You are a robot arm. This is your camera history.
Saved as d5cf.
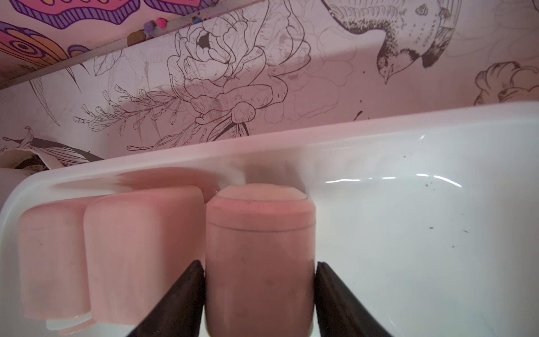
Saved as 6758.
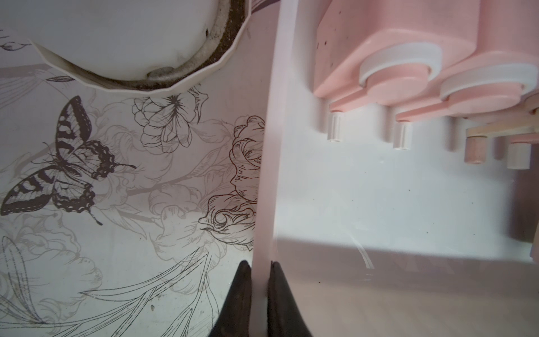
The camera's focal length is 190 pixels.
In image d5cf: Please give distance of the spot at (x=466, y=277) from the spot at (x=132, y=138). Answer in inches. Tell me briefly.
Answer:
About 11.4 inches.
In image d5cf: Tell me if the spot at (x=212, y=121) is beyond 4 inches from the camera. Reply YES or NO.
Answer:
YES
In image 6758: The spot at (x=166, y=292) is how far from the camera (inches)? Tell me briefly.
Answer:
Somewhere near 5.5 inches.
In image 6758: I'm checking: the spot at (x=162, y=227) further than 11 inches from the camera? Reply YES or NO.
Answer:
NO
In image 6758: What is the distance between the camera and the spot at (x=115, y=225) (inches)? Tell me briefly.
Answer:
Somewhere near 5.4 inches.
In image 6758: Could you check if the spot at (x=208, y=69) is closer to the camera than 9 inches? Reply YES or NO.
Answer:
YES
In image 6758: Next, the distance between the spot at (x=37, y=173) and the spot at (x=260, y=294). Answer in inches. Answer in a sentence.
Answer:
It comes to 6.8 inches.
